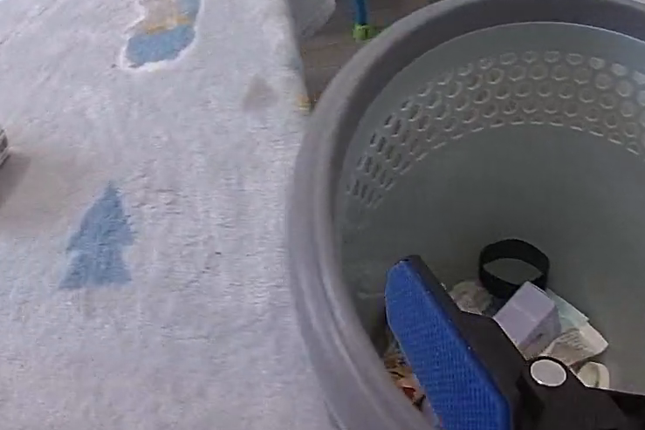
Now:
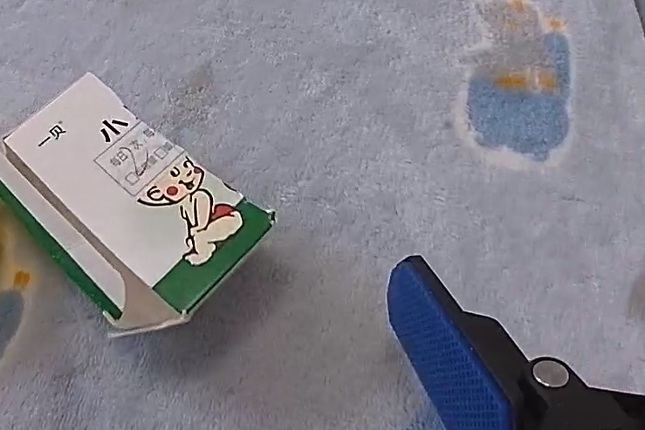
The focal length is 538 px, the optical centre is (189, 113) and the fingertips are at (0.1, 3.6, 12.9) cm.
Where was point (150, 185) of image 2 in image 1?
out of view
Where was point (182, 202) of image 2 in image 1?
out of view
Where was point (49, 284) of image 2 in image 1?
out of view
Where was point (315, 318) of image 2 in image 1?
[42, 173]
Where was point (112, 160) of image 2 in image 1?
out of view
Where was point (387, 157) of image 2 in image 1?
[78, 93]
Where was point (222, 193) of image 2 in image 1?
out of view
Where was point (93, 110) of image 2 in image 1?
out of view
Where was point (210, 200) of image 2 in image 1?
out of view
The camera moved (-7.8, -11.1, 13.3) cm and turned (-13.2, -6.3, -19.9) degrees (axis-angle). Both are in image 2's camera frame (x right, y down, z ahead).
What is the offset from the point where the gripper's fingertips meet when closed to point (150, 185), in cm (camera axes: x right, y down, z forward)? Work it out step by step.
Same point in image 1: out of view, so can't triangulate
Depth ≈ 14.3 cm
Right of the camera = (x - centre x) × depth / focal length = (150 - 189) × 14.3 / 538 = -1.0 cm
Down from the camera = (y - centre y) × depth / focal length = (185 - 113) × 14.3 / 538 = 1.9 cm
Offset = (right, down, depth) - fingertips = (-1.0, 1.9, 14.3) - (0.1, 3.6, 12.9) = (-1.1, -1.7, 1.4) cm
Is that point where the fingertips would close? no
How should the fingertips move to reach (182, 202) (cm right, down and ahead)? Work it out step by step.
Same point in image 1: out of view, so can't triangulate
Depth ≈ 13.9 cm
Right of the camera = (x - centre x) × depth / focal length = (182 - 189) × 13.9 / 538 = -0.2 cm
Down from the camera = (y - centre y) × depth / focal length = (202 - 113) × 13.9 / 538 = 2.3 cm
Offset = (right, down, depth) - fingertips = (-0.2, 2.3, 13.9) - (0.1, 3.6, 12.9) = (-0.3, -1.3, 1.0) cm
Is that point where the fingertips would close? maybe
